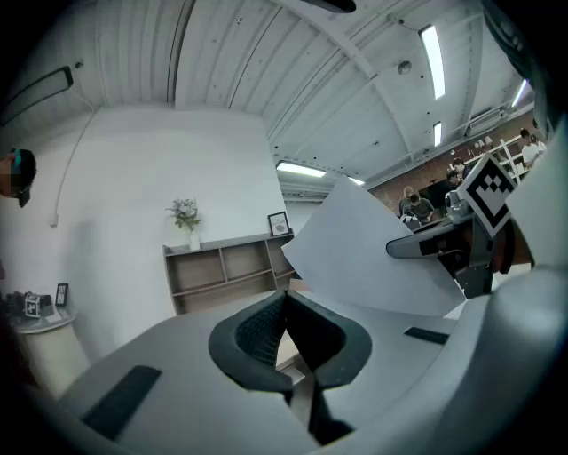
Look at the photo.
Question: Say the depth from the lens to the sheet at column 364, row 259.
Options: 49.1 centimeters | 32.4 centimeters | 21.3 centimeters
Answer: 21.3 centimeters

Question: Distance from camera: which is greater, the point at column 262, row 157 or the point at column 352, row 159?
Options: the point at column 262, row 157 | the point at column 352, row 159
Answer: the point at column 352, row 159

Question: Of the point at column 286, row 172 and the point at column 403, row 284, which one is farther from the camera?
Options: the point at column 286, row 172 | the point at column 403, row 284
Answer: the point at column 286, row 172

